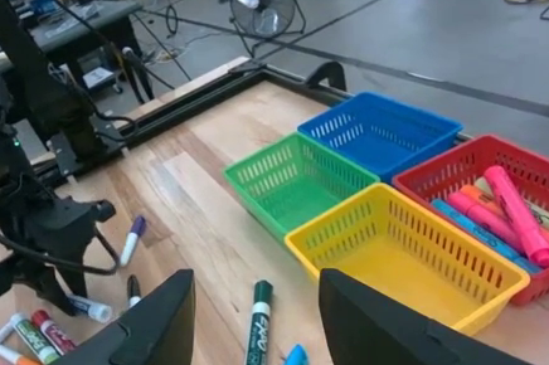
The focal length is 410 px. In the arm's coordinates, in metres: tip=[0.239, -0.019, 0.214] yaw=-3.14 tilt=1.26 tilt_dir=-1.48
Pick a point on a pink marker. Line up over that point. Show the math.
Pink marker: at (525, 227)
Spot straight below the gripper: below the image
Gap right in the image: about 0.197 m
Gap up in the image: about 0.177 m
Image right, in the arm's axes = (cos(yaw), sin(yaw)) = (cos(-3.14), sin(-3.14)) = (-1.000, -0.002)
Image up, in the arm's axes = (-sin(yaw), cos(yaw)) = (0.002, -1.000)
Move = gap right * image right + gap up * image up = 0.197 * (-1.000, -0.002) + 0.177 * (0.002, -1.000) = (-0.197, -0.177) m
Goal = tip + move = (0.239, -0.019) + (-0.197, -0.177) = (0.042, -0.196) m
Length of the move = sqrt((-0.197)^2 + (-0.177)^2) = 0.265 m
Lined up to begin with (within 0.02 m)? 0.265 >= 0.02, so no
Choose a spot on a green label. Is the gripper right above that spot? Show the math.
Green label: at (260, 321)
Spot straight below the gripper: below the image
Gap right in the image: about -0.031 m
Gap up in the image: about 0.148 m
Image right, in the arm's axes = (cos(yaw), sin(yaw)) = (cos(-3.14), sin(-3.14)) = (-1.000, -0.002)
Image up, in the arm's axes = (-sin(yaw), cos(yaw)) = (0.002, -1.000)
Move = gap right * image right + gap up * image up = -0.031 * (-1.000, -0.002) + 0.148 * (0.002, -1.000) = (0.031, -0.148) m
Goal = tip + move = (0.239, -0.019) + (0.031, -0.148) = (0.270, -0.167) m
Length of the move = sqrt(0.031^2 + (-0.148)^2) = 0.151 m
Lined up (within 0.02 m)? 0.151 >= 0.02, so no
